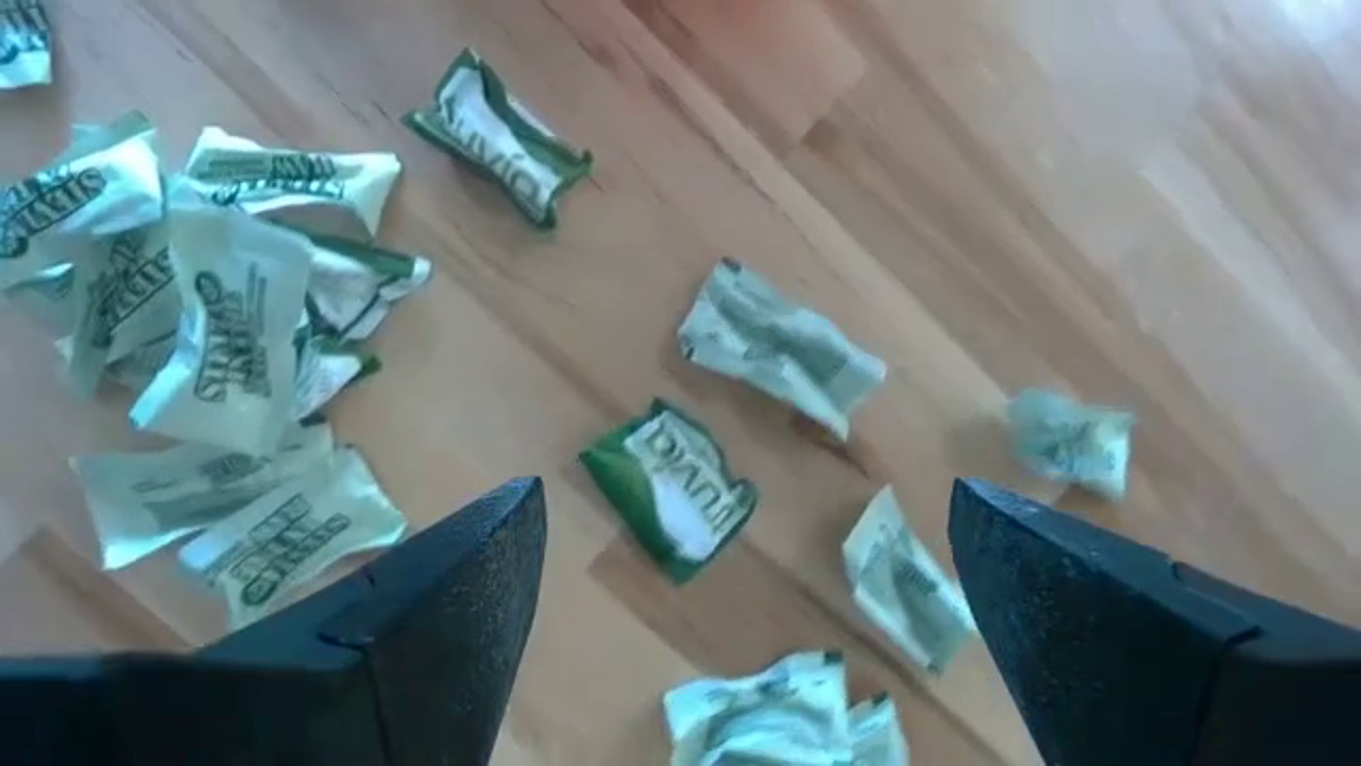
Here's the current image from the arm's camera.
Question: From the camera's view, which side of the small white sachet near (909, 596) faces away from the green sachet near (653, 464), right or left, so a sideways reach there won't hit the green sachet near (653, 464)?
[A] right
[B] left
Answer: [A] right

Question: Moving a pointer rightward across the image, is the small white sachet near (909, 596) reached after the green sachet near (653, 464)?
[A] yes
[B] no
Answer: [A] yes

